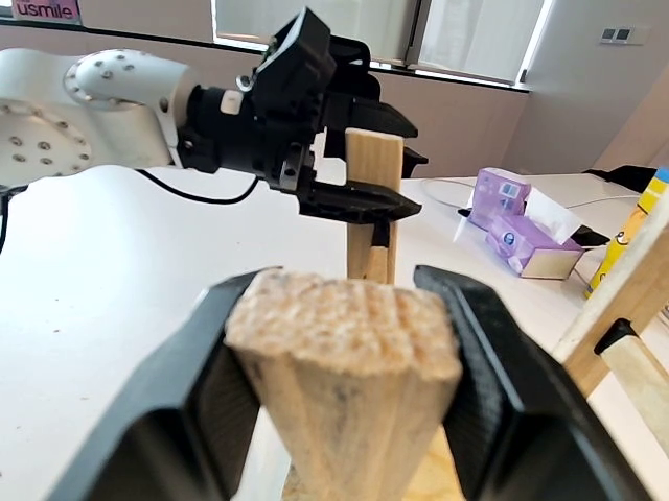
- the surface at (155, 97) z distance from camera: 19.2 centimetres
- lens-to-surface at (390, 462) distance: 7.9 centimetres
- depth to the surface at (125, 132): 19.7 centimetres
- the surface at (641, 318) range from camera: 21.1 centimetres
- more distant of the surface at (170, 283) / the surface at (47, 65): the surface at (170, 283)
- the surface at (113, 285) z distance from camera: 36.9 centimetres
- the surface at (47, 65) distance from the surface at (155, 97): 6.9 centimetres
